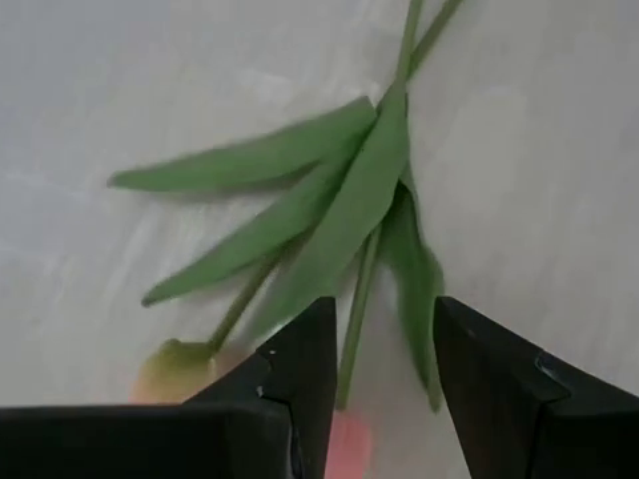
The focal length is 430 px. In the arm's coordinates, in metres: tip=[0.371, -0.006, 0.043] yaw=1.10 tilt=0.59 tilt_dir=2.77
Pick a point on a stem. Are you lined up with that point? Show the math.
Stem: at (372, 245)
Where the gripper would land: (382, 326)
Offset right in the picture ~ -0.003 m
Offset up in the picture ~ 0.029 m
Picture right, in the arm's axes = (cos(yaw), sin(yaw)) = (cos(1.10), sin(1.10)) = (0.454, 0.891)
Picture up, in the arm's axes = (-sin(yaw), cos(yaw)) = (-0.891, 0.454)
Move = offset right * picture right + offset up * picture up = -0.003 * (0.454, 0.891) + 0.029 * (-0.891, 0.454) = (-0.027, 0.010) m
New position = tip + move = (0.371, -0.006) + (-0.027, 0.010) = (0.344, 0.004) m
Length of the move = sqrt((-0.027)**2 + 0.010**2) = 0.029 m
Lined up (within 0.02 m)? 0.029 >= 0.02, so no
